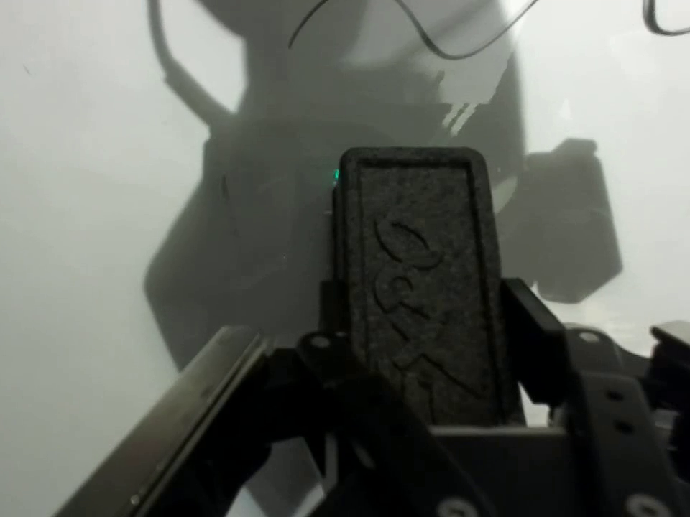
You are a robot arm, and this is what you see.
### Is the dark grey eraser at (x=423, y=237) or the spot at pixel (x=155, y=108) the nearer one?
dark grey eraser at (x=423, y=237)

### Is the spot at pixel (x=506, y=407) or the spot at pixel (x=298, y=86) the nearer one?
spot at pixel (x=506, y=407)

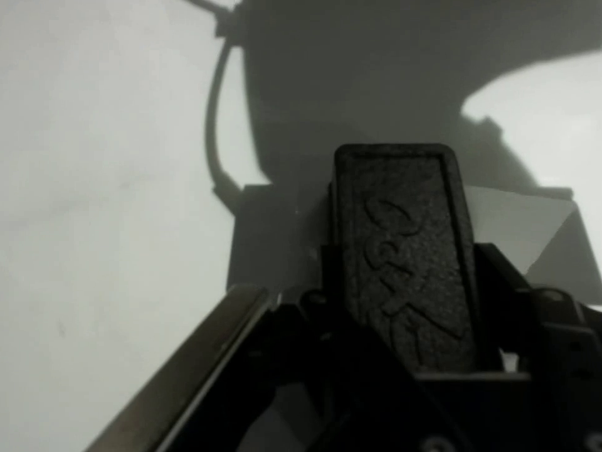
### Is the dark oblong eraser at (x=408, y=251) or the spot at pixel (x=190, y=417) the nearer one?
spot at pixel (x=190, y=417)

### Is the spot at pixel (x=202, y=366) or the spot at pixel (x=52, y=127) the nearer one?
spot at pixel (x=202, y=366)

